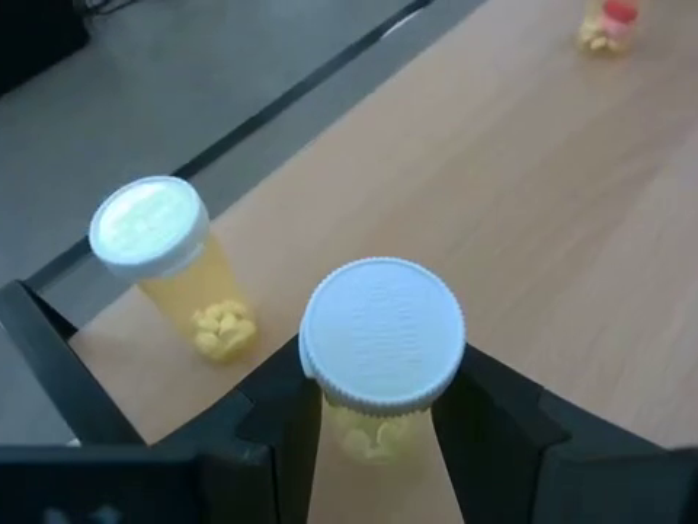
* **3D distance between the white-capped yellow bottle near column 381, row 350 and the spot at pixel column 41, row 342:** 9.8 centimetres
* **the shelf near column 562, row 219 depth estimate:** 16.9 centimetres
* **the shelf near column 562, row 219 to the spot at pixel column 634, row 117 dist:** 6.3 centimetres
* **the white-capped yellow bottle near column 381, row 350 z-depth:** 7.3 centimetres
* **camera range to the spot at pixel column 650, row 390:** 13.4 centimetres
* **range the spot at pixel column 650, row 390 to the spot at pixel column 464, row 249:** 6.8 centimetres
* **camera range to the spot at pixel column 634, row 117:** 19.3 centimetres
